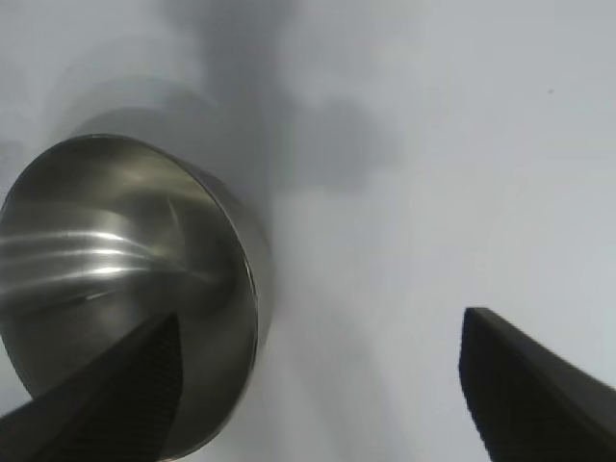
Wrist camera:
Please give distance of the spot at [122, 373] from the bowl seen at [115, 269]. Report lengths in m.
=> About 0.317 m
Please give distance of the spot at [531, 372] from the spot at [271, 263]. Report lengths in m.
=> About 0.278 m
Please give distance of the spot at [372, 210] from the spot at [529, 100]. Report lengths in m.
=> About 0.117 m
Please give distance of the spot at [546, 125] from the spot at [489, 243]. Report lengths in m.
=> About 0.078 m
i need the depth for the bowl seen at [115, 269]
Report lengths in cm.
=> About 38.4 cm
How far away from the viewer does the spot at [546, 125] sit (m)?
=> About 0.300 m
